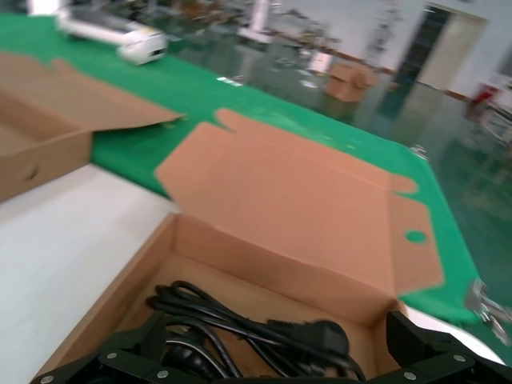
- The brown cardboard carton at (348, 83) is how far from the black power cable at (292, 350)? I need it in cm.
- 356.2 cm.
